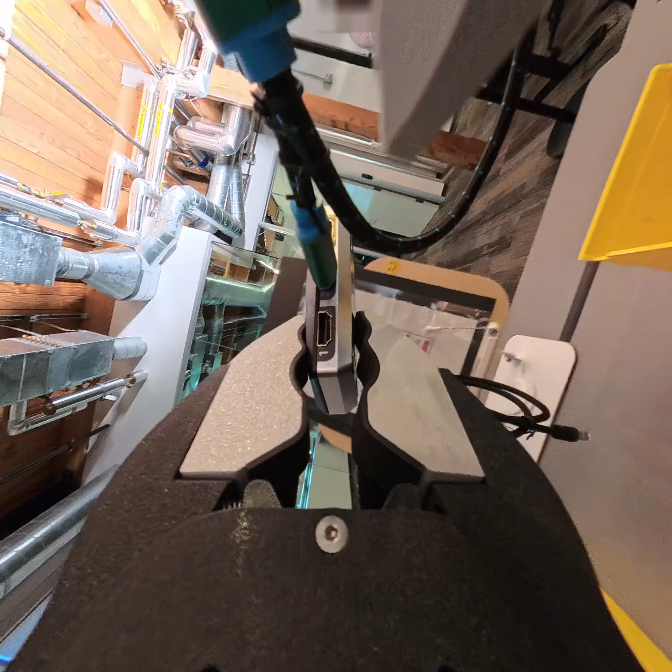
[request] Say the depth of pixel 93,262. Answer in cm. Leave out the unit.
[reply] 205
[request] What is the depth value of pixel 440,199, in cm? Leave out the unit.
[reply] 389
[request] Not the pixel distance, the real one: how far is pixel 427,308 from pixel 138,346, in cm? Leave out the unit.
[reply] 301
[request] Can you tell how far pixel 500,252 is from the camera, in cm? Leave out the unit.
[reply] 208
[request] Need the farther of pixel 138,346 and pixel 35,263 from the camera.
[reply] pixel 138,346
[request] What depth would a depth sensor at the camera report for pixel 21,439, in cm? Leave out the unit.
[reply] 249
